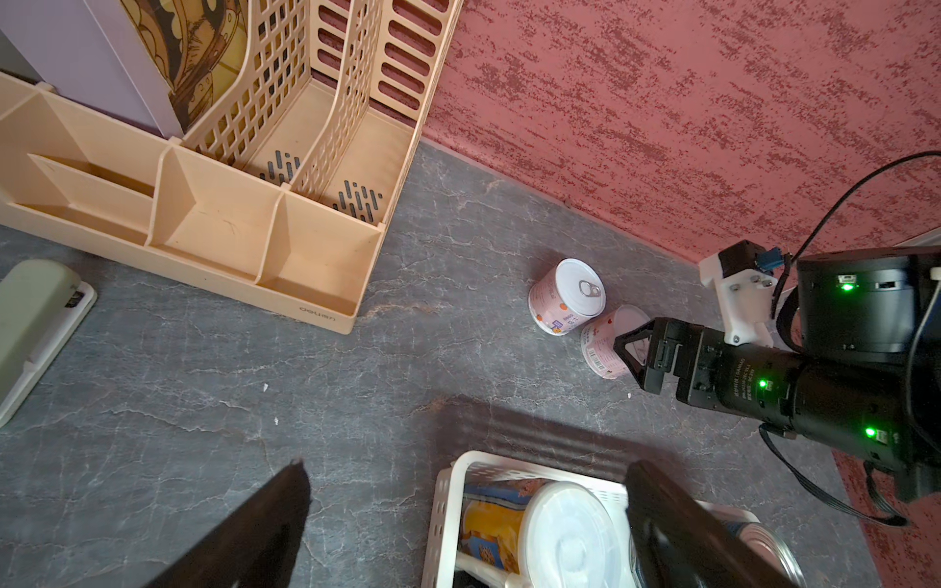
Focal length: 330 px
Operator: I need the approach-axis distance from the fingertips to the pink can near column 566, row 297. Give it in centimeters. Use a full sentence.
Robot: Projected onto the approach axis, the distance from the fingertips to the pink can near column 566, row 297 comes to 28.5 cm.
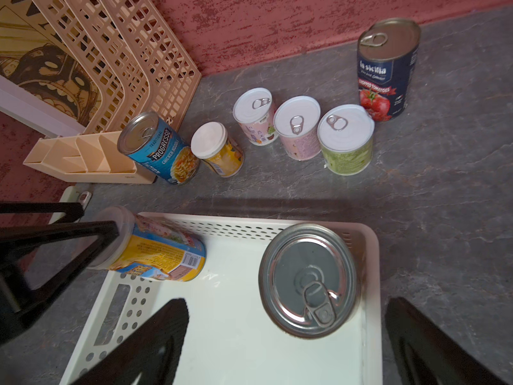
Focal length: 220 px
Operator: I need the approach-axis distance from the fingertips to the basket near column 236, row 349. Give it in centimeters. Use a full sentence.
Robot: Projected onto the approach axis, the distance from the fingertips to the basket near column 236, row 349 comes to 10.0 cm.
